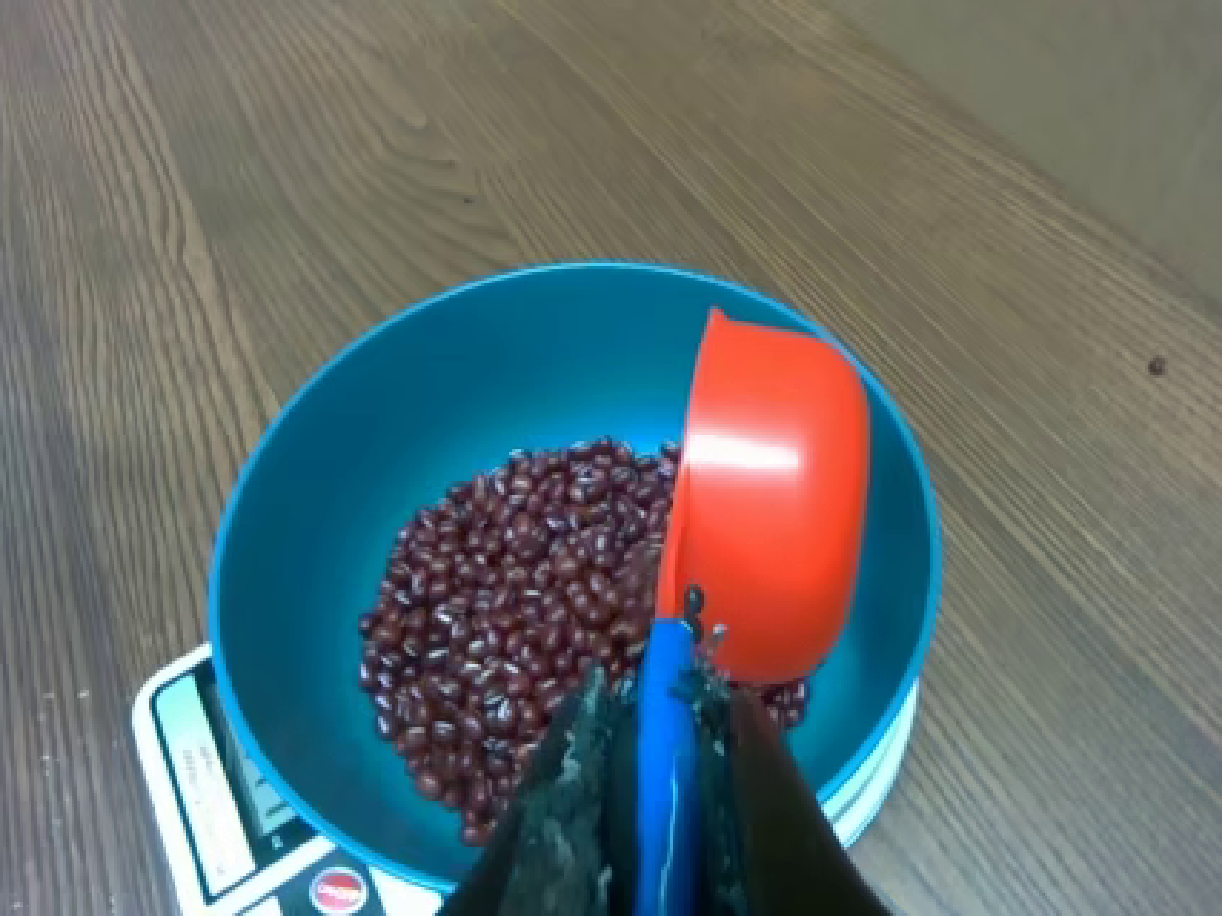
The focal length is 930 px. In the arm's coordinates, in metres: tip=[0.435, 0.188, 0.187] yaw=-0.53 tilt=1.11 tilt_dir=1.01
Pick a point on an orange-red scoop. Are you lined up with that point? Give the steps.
Orange-red scoop: at (774, 502)
Where the gripper would land if lowered vertically: (691, 737)
Error right in the picture ≈ 0.013 m
Error up in the picture ≈ 0.041 m
Picture right, in the arm's axes = (cos(yaw), sin(yaw)) = (cos(-0.53), sin(-0.53)) = (0.863, -0.506)
Picture up, in the arm's axes = (-sin(yaw), cos(yaw)) = (0.506, 0.863)
Move = error right · picture right + error up · picture up = 0.013 · (0.863, -0.506) + 0.041 · (0.506, 0.863) = (0.032, 0.029) m
New position = tip + move = (0.435, 0.188) + (0.032, 0.029) = (0.467, 0.217) m
Length of the move = √(0.032² + 0.029²) = 0.043 m
Lined up (within 0.02 m)? 0.043 ≥ 0.02, so no
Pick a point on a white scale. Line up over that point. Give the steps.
White scale: at (190, 748)
Where the gripper would land if lowered vertically: (691, 737)
Error right in the picture ≈ -0.136 m
Error up in the picture ≈ 0.056 m
Picture right, in the arm's axes = (cos(yaw), sin(yaw)) = (cos(-0.53), sin(-0.53)) = (0.863, -0.506)
Picture up, in the arm's axes = (-sin(yaw), cos(yaw)) = (0.506, 0.863)
Move = error right · picture right + error up · picture up = -0.136 · (0.863, -0.506) + 0.056 · (0.506, 0.863) = (-0.089, 0.117) m
New position = tip + move = (0.435, 0.188) + (-0.089, 0.117) = (0.346, 0.305) m
Length of the move = √((-0.089)² + 0.117²) = 0.147 m
Lined up before the move (within 0.02 m)? 0.147 ≥ 0.02, so no
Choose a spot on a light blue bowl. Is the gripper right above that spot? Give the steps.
Light blue bowl: at (287, 530)
Where the gripper would land if lowered vertically: (691, 737)
Error right in the picture ≈ -0.097 m
Error up in the picture ≈ 0.089 m
Picture right, in the arm's axes = (cos(yaw), sin(yaw)) = (cos(-0.53), sin(-0.53)) = (0.863, -0.506)
Picture up, in the arm's axes = (-sin(yaw), cos(yaw)) = (0.506, 0.863)
Move = error right · picture right + error up · picture up = -0.097 · (0.863, -0.506) + 0.089 · (0.506, 0.863) = (-0.039, 0.126) m
New position = tip + move = (0.435, 0.188) + (-0.039, 0.126) = (0.396, 0.314) m
Length of the move = √((-0.039)² + 0.126²) = 0.132 m
Lined up (within 0.02 m)? 0.132 ≥ 0.02, so no
